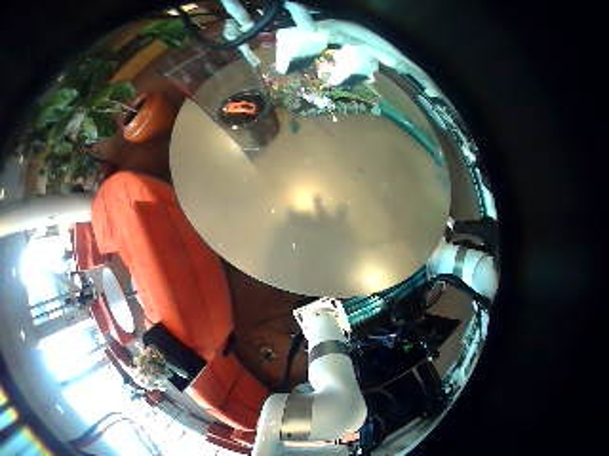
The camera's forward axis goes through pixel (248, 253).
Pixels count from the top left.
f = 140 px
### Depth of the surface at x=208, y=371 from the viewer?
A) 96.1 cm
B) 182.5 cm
A) 96.1 cm

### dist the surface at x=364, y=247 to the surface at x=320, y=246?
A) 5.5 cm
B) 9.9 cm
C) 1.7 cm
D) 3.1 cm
B) 9.9 cm

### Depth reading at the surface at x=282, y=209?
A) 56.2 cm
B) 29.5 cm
B) 29.5 cm

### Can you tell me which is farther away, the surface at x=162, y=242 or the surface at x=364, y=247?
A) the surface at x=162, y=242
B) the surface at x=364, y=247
A) the surface at x=162, y=242

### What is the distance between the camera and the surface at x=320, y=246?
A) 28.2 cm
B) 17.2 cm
A) 28.2 cm

